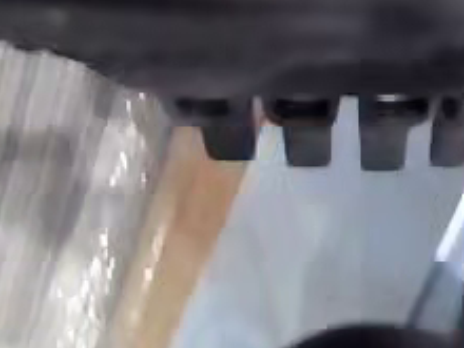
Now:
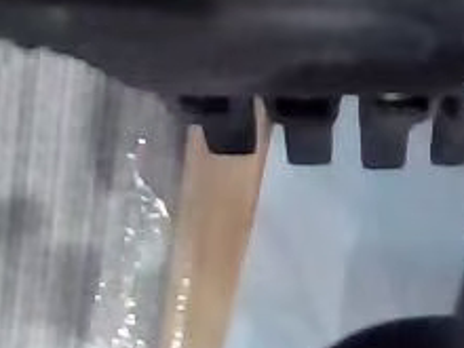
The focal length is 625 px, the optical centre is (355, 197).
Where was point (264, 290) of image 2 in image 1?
[236, 266]
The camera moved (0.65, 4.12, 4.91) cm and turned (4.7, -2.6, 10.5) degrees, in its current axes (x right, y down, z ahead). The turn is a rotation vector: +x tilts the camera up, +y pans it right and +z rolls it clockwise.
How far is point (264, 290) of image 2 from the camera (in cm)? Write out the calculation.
Match in image 1: (236, 266)
Lens distortion: small
With the camera's turn undone = (236, 266) rotated by (-4.7, 2.6, -10.5) degrees = (283, 336)
Parallax in y = 336 - 290 = 46 px
Pixels from centre = 336 - 197 = 139 px
Depth = (focal length * move down - pixels from centre * move ahead) / parallax = (625 * 4.12 - 139 * 4.91) / 46 = (2575 - 682.49) / 46 = 1892.51 / 46 = 41.1 cm
